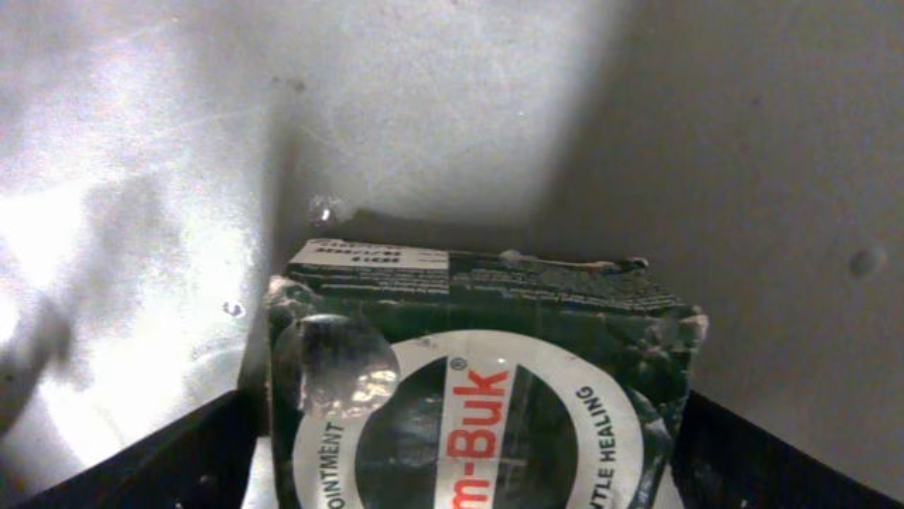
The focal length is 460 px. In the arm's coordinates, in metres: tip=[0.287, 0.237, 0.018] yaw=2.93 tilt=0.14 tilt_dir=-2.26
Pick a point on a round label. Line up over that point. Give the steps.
Round label: pixel (503, 430)
Going straight down, the gripper lands at: (451, 417)
Error right in the picture ≈ 0.007 m
Error up in the picture ≈ 0.016 m, ignoring height (the point only appears below the landing spot because of the viewpoint)
Picture right, in the arm's axes = (cos(yaw), sin(yaw)) = (cos(2.93), sin(2.93)) = (-0.978, 0.210)
Picture up, in the arm's axes = (-sin(yaw), cos(yaw)) = (-0.210, -0.978)
Move = error right · picture right + error up · picture up = 0.007 · (-0.978, 0.210) + 0.016 · (-0.210, -0.978) = (-0.010, -0.014) m
Target = tip + move = (0.287, 0.237) + (-0.010, -0.014) = (0.277, 0.223) m
Length of the move = √((-0.010)² + (-0.014)²) = 0.017 m
Already lined up (within 0.02 m)? 0.017 < 0.02, so yes
